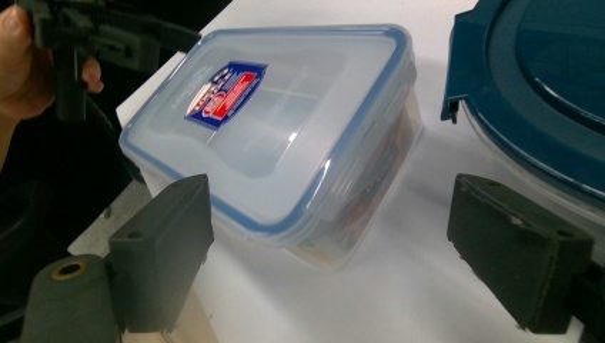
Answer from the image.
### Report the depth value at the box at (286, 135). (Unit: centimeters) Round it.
The box at (286, 135) lies at roughly 14 centimeters from the camera.

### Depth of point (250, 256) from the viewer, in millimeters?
The distance between the lens and point (250, 256) is 207 millimeters.

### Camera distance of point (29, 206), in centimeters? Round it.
The distance from the camera to point (29, 206) is 29 centimeters.

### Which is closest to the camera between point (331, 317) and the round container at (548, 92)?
Out of point (331, 317) and the round container at (548, 92), closest to the camera is the round container at (548, 92).

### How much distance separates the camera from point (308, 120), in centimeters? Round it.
From the viewpoint of this photo, point (308, 120) is 14 centimeters away.

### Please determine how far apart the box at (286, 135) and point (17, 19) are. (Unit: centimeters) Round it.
Straight-line distance, the box at (286, 135) to point (17, 19): 23 centimeters.

